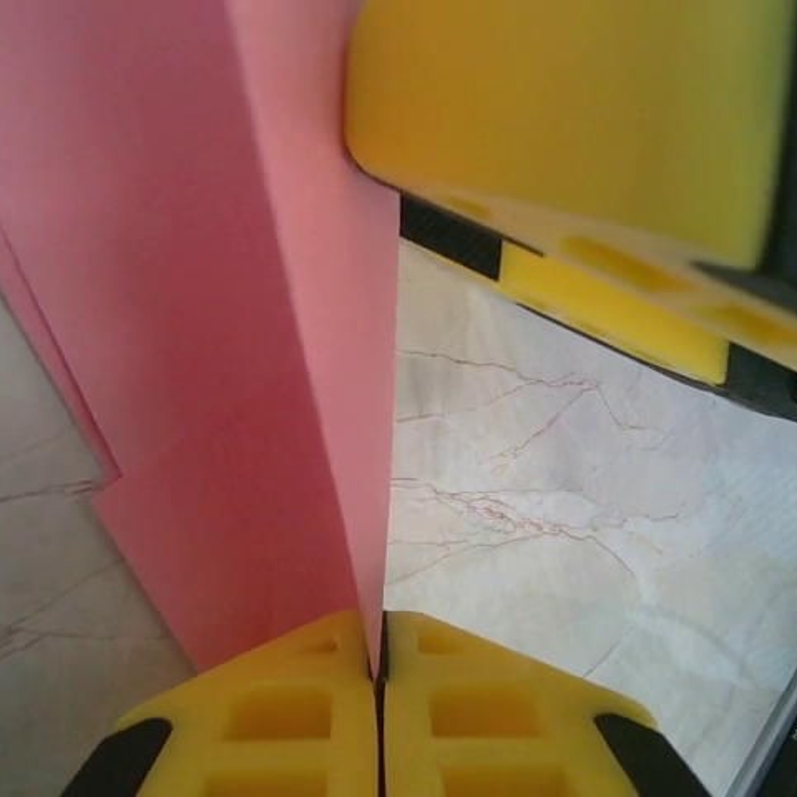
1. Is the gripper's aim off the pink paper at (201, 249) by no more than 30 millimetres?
No.
